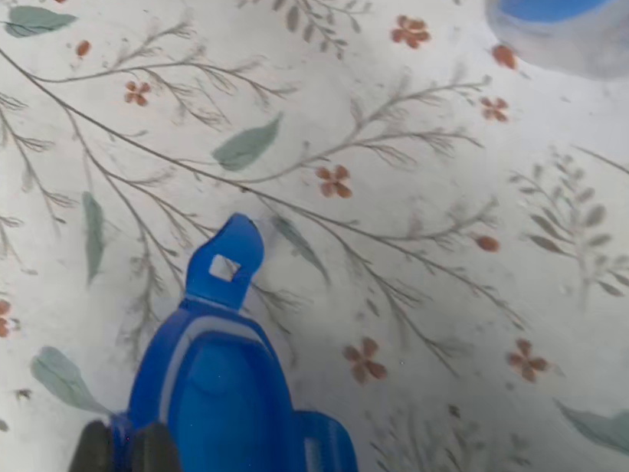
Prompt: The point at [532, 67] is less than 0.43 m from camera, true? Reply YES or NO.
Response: YES

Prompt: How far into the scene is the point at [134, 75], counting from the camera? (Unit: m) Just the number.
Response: 0.207

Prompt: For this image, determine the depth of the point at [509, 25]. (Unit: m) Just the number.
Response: 0.252

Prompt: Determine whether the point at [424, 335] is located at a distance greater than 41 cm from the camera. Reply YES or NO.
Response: NO

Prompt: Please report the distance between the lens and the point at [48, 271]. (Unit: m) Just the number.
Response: 0.175

